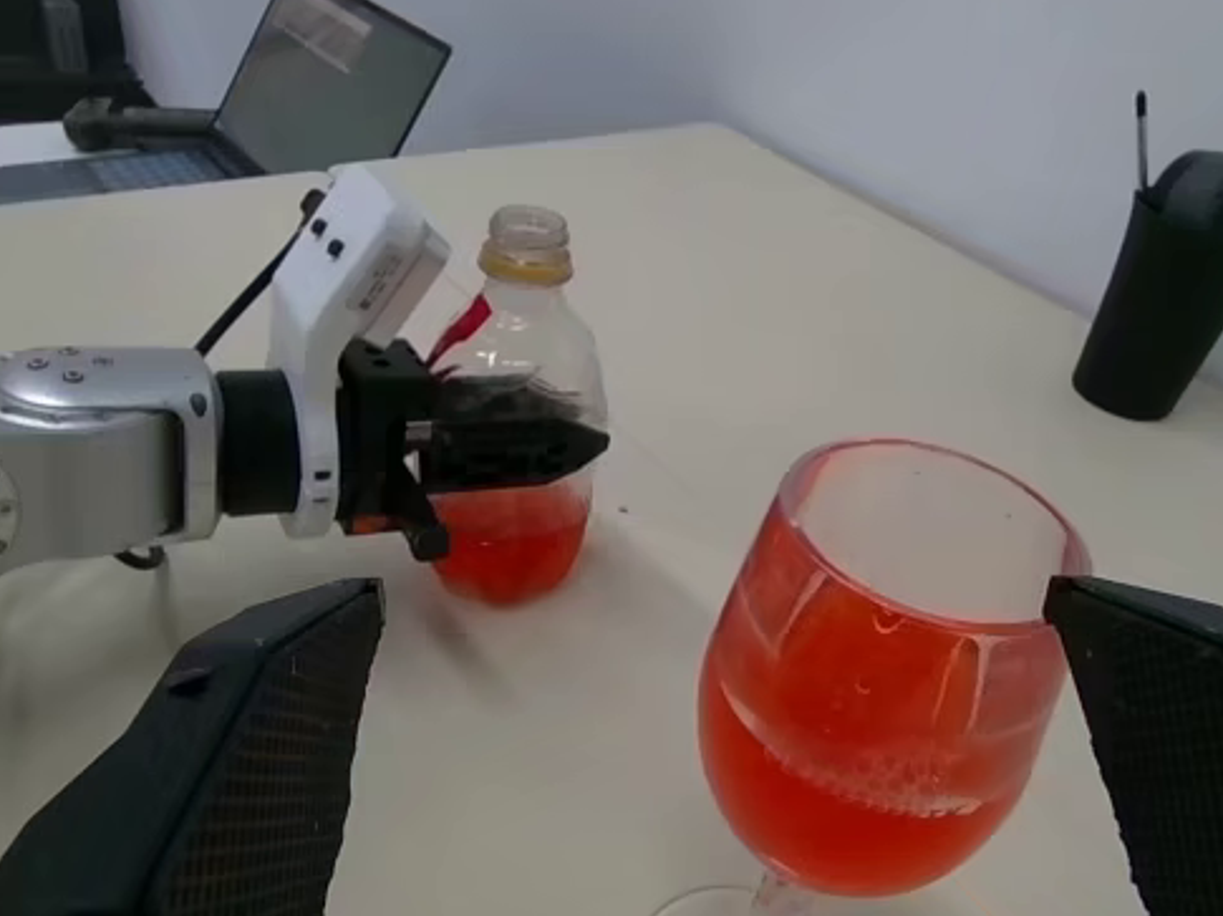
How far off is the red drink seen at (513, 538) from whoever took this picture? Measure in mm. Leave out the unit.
370
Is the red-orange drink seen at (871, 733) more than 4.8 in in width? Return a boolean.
false
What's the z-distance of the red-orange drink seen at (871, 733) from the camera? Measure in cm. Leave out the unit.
17.0
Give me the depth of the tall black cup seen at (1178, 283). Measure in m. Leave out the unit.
0.525
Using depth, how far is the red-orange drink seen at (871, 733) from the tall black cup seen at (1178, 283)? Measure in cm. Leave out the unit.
46.8
